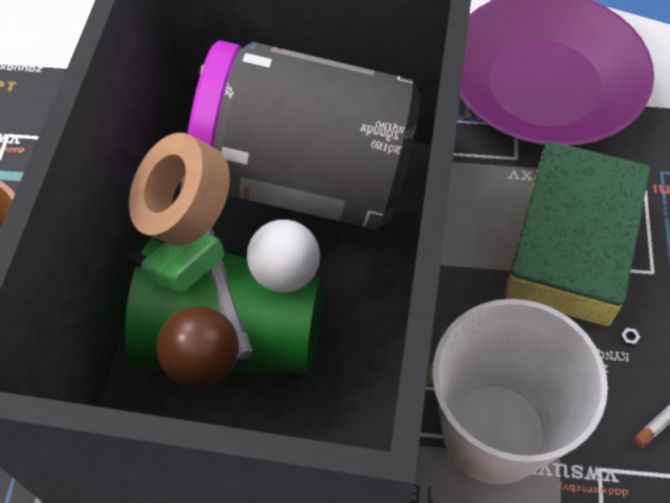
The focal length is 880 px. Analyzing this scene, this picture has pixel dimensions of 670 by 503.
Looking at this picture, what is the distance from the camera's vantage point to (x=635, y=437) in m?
0.516

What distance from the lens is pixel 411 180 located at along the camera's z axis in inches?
24.13

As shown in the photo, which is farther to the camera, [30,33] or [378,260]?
[30,33]

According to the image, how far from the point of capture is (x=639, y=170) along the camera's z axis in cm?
57.5

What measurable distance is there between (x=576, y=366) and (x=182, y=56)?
32.3 cm

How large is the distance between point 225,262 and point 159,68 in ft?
0.477

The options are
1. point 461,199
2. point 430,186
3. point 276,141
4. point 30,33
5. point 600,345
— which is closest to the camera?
point 430,186

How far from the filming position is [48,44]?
0.687 m

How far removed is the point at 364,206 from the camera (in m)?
0.483

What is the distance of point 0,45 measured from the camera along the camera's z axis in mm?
687

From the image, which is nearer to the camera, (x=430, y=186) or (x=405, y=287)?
(x=430, y=186)

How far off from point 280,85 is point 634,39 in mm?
316

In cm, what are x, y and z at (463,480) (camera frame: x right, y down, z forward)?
(7.5, 13.3, 51.1)

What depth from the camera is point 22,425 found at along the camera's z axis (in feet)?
1.185

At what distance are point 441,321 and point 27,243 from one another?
0.266 meters

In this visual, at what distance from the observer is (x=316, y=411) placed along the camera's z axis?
53.0 centimetres

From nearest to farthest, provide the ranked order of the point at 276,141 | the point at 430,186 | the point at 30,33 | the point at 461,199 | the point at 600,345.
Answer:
the point at 430,186, the point at 276,141, the point at 600,345, the point at 461,199, the point at 30,33

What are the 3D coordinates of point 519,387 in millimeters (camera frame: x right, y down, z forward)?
(111, 81, 527)

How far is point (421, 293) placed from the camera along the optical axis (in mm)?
381

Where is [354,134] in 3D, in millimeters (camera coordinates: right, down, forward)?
(10, -62, 466)

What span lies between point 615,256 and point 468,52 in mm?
201

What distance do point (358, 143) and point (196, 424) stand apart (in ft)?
0.600
